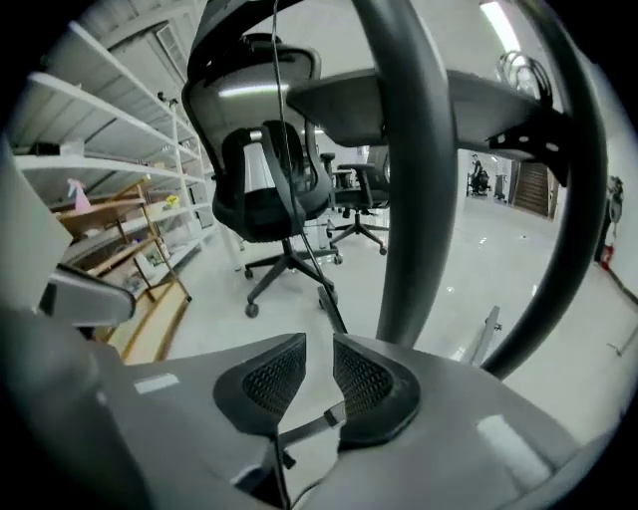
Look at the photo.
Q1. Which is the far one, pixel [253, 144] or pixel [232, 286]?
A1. Pixel [232, 286]

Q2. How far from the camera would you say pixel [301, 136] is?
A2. Roughly 0.455m

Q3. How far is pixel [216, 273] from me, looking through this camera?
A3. Roughly 1.093m

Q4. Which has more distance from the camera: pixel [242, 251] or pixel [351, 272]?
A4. Pixel [242, 251]

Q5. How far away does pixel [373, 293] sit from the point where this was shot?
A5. Roughly 0.715m

